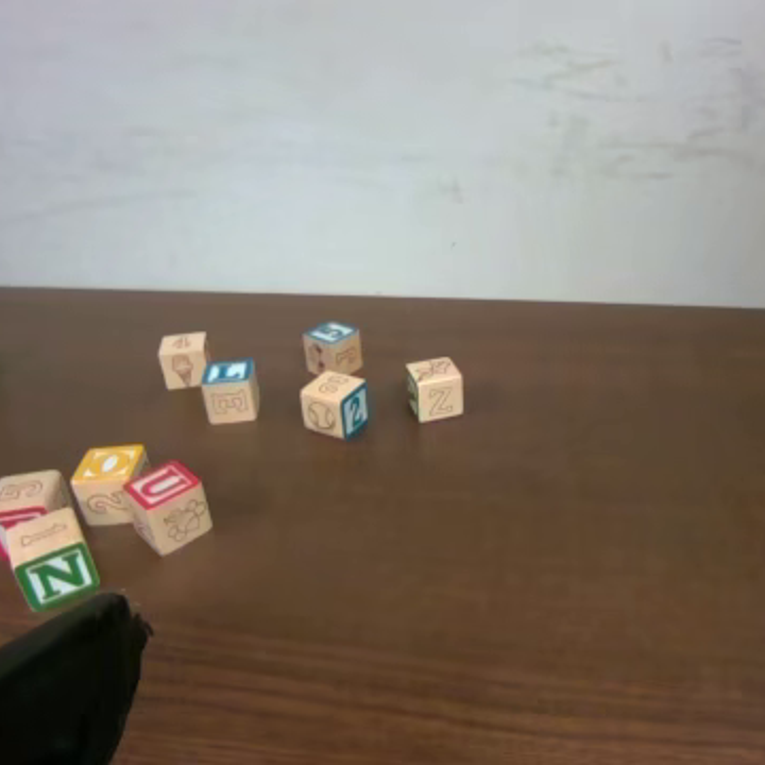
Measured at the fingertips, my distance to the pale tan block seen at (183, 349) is 442 millimeters.
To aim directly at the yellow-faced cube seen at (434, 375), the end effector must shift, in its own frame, down.
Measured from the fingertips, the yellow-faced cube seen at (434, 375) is 354 millimeters away.
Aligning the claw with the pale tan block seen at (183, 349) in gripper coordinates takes 201 millimeters left and 111 millimeters down.
